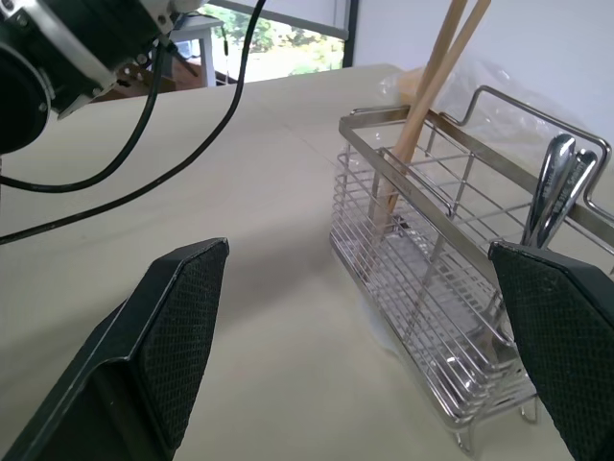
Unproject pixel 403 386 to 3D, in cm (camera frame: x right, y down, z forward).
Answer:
(7.5, 11.5, 27.6)

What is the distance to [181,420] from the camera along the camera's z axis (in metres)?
0.071

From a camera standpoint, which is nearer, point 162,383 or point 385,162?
point 162,383

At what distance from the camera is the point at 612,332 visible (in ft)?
0.200

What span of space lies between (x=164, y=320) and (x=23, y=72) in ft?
0.693

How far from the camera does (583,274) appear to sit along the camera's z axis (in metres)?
0.072

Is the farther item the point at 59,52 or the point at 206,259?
the point at 59,52

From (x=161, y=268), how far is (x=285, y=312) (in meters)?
0.259

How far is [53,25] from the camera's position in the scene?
0.206 metres

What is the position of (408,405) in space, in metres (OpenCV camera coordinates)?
(0.075, 0.123, 0.263)

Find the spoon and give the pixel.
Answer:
(555, 183)

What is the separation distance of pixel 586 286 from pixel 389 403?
0.226 metres

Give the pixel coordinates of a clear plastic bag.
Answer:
(513,81)

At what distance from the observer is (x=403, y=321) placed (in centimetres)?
30.9

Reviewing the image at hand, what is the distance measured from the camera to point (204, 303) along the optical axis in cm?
8.4

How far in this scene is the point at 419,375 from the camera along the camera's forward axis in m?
0.279

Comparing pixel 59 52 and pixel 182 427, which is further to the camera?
pixel 59 52

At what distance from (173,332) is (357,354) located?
252 millimetres

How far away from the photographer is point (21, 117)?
0.689 feet
